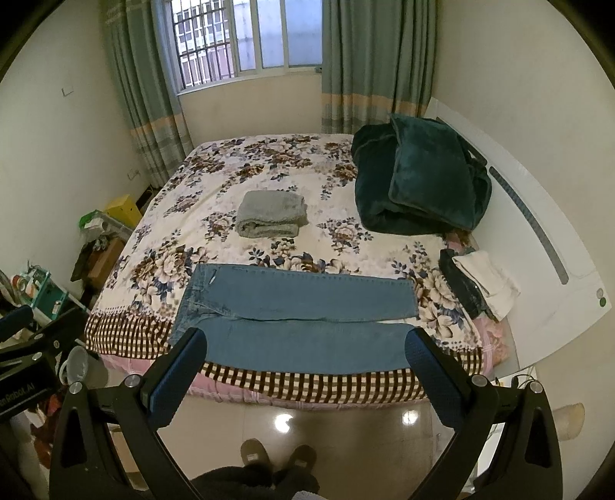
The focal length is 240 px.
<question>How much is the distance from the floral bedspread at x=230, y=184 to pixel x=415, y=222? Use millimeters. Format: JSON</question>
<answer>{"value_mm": 1015}</answer>
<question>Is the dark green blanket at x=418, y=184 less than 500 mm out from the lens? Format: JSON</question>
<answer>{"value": false}</answer>
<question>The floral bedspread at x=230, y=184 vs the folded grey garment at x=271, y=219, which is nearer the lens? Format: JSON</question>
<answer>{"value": "folded grey garment"}</answer>
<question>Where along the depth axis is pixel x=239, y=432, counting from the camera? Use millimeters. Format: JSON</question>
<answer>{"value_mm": 901}</answer>
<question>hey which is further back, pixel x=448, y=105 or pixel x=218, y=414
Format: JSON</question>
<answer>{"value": "pixel x=448, y=105"}</answer>
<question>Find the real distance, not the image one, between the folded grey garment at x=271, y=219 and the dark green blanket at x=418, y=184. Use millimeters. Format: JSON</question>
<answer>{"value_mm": 621}</answer>
